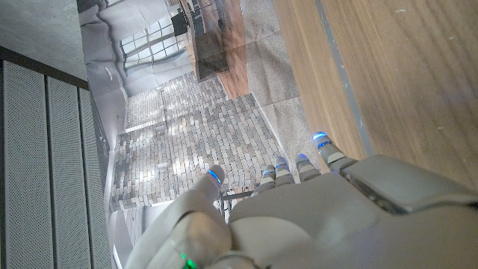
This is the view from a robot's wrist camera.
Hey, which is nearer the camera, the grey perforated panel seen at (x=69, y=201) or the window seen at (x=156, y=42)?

the window

